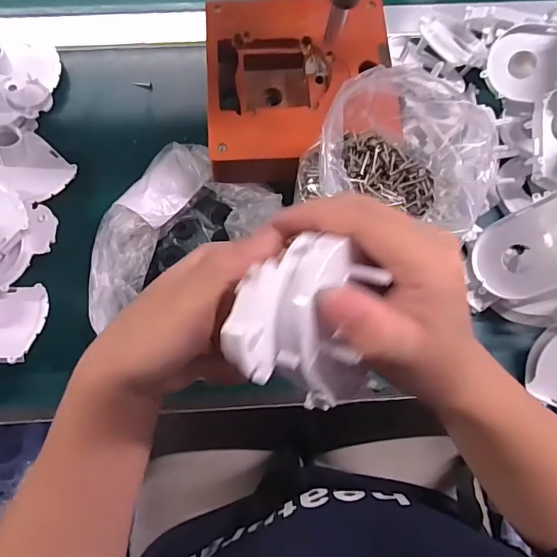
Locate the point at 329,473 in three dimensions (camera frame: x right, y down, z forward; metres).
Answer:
(0.053, 0.206, 0.498)

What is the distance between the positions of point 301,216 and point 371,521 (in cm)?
20.0

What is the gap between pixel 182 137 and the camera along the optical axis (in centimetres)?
41.5

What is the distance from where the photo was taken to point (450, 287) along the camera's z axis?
0.194 m

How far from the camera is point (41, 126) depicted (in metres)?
0.396

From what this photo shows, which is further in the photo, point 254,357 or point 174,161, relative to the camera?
point 174,161

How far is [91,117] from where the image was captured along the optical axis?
0.412 m

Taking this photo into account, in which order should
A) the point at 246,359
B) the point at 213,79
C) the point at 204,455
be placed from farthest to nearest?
the point at 204,455, the point at 213,79, the point at 246,359

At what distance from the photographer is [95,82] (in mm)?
424

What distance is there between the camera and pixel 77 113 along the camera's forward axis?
41.1 centimetres

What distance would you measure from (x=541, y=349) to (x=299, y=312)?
0.911 ft

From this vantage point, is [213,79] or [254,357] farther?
[213,79]

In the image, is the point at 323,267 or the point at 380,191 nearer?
the point at 323,267

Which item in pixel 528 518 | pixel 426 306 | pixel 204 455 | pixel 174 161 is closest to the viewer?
pixel 426 306

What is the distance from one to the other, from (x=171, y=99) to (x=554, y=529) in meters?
0.438

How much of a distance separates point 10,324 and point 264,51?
1.000ft

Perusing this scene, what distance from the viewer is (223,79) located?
376 millimetres

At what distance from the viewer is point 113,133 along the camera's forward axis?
409mm

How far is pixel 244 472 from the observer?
1.618ft

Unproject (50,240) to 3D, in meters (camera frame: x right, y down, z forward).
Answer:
(-0.185, -0.032, 0.353)

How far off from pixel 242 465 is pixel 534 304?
12.83 inches

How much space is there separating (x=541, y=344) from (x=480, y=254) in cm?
8.3

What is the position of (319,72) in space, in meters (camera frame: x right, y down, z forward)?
(0.033, -0.172, 0.372)
